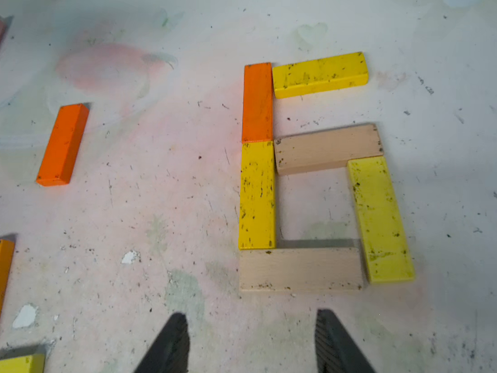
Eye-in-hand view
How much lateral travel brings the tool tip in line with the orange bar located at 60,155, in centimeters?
19.7 left
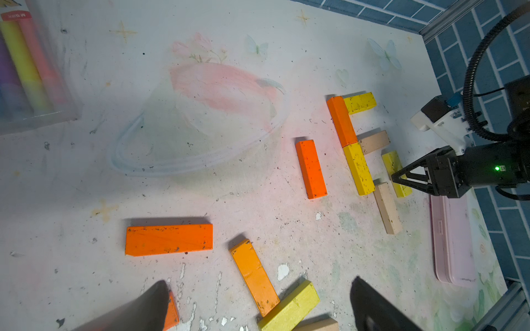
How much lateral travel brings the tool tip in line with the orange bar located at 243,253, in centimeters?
2.0 left
